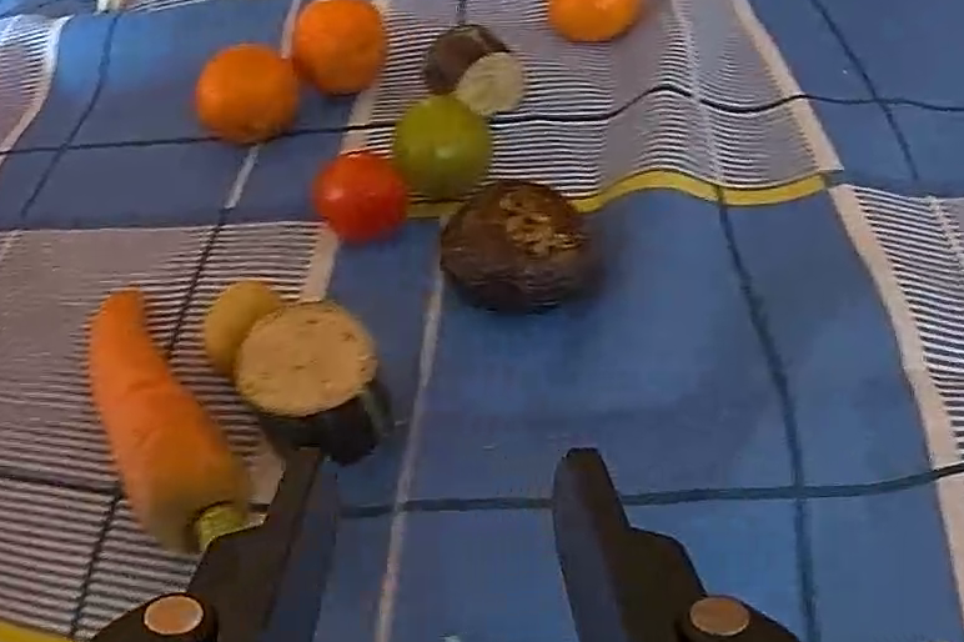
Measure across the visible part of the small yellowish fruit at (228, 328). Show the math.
Actual span ≈ 2.6 cm
Edges: (206, 356), (266, 284)
Span in the image = √((266 - 206)² + (356 - 284)²) = 94 px
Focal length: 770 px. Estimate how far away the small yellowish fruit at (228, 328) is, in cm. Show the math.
Depth = focal length · actual span / span in the image = 770 · 2.6 / 94 = 21.3 cm
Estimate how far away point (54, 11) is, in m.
0.386
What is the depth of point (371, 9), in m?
0.289
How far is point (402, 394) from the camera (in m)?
0.201
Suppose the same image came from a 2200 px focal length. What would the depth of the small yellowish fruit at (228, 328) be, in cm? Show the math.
Depth = focal length · actual span / span in the image = 2200 · 2.6 / 94 = 60.9 cm
